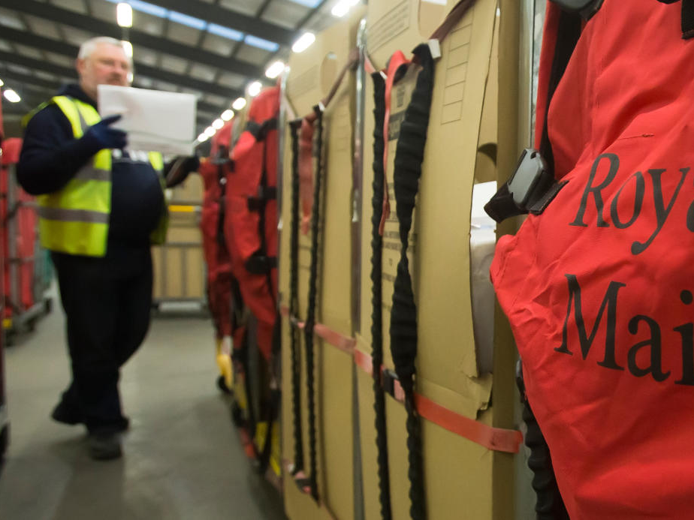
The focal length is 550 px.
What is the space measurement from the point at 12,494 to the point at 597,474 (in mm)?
2241

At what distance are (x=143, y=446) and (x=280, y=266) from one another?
4.24 ft

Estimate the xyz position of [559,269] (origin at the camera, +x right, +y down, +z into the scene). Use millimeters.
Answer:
(188, 8, 474)

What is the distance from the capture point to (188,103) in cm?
211

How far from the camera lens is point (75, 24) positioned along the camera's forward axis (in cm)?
864

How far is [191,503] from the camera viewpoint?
1.98 meters

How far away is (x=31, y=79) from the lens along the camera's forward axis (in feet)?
41.5

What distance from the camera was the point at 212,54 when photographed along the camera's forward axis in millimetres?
9563

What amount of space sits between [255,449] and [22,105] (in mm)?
14077

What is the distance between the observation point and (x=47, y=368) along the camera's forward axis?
374cm

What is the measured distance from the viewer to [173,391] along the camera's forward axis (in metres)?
3.24

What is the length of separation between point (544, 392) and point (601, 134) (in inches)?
9.4

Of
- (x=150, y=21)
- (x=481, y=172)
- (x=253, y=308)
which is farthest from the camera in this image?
(x=150, y=21)

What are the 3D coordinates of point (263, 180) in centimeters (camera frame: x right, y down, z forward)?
(-28, -26, 185)

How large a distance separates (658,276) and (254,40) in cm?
900

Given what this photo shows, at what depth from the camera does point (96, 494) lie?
6.70 feet

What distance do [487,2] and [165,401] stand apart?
286 centimetres

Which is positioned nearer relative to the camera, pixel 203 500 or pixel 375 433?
pixel 375 433

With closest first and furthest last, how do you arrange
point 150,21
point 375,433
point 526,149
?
point 526,149
point 375,433
point 150,21

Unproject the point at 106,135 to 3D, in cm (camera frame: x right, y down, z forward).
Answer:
(-87, -45, 207)

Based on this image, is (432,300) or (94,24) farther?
(94,24)

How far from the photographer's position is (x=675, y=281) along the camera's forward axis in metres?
0.37

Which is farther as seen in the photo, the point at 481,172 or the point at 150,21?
the point at 150,21
